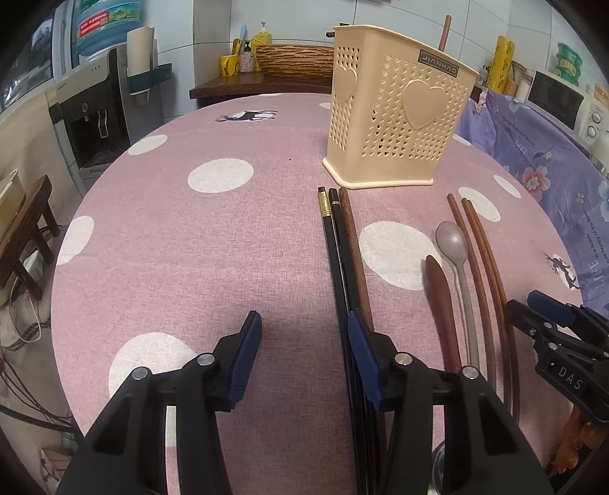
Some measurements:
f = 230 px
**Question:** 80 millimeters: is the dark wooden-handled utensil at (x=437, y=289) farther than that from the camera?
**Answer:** yes

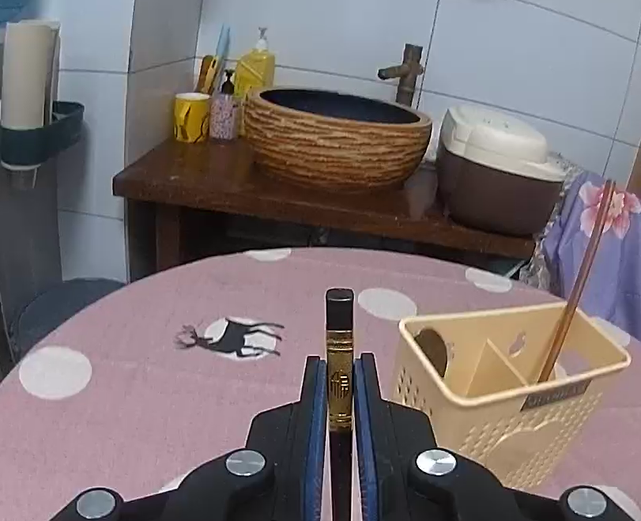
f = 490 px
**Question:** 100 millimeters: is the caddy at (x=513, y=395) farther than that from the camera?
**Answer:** yes

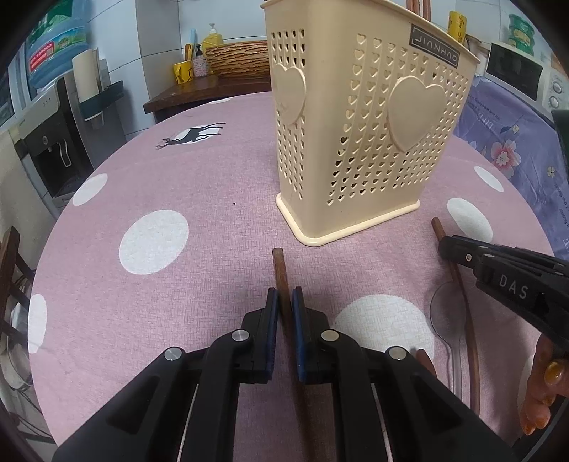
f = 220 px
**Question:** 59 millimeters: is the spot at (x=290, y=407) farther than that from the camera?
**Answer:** yes

